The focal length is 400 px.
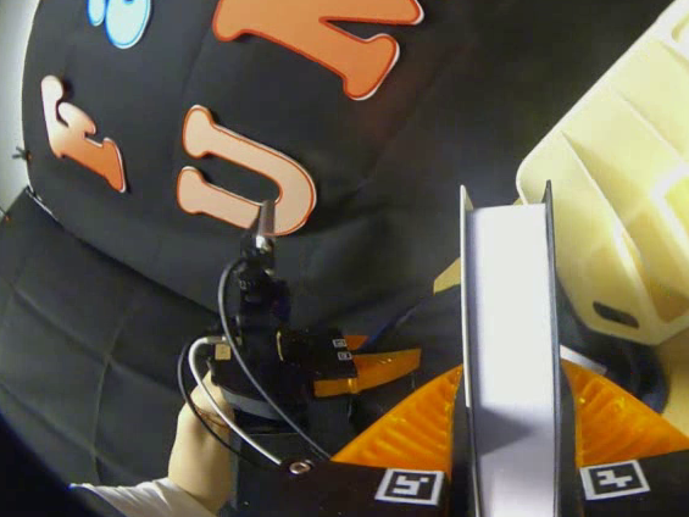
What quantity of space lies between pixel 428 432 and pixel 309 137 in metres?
0.584

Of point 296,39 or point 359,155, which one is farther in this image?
point 359,155

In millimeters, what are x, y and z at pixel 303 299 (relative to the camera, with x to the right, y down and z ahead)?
(-104, 111, 947)

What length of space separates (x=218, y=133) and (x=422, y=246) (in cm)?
47.7

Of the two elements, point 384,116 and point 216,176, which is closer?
point 384,116

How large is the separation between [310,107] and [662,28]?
1.642 ft

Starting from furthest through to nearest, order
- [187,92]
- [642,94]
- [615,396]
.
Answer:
[187,92], [642,94], [615,396]

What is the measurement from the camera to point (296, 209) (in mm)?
748

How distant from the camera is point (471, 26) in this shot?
0.428 metres

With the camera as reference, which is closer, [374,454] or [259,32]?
[374,454]

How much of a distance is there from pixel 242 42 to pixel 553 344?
0.586 meters

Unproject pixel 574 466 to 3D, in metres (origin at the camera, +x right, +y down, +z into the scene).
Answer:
(0.049, 0.064, 0.074)

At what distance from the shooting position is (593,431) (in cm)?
8.5

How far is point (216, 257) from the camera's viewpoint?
0.870 meters

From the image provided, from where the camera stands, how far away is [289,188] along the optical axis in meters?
0.709

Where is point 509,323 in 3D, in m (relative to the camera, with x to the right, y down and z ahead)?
(0.053, 0.026, 0.121)

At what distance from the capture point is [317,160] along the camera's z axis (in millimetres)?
653

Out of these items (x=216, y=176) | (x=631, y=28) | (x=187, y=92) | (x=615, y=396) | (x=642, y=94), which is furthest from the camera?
(x=216, y=176)

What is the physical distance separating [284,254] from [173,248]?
11.05 inches

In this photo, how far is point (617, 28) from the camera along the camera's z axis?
0.376 m

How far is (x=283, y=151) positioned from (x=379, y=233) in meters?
0.269

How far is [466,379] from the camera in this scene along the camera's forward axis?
12.2cm

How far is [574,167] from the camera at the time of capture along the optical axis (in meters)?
0.387
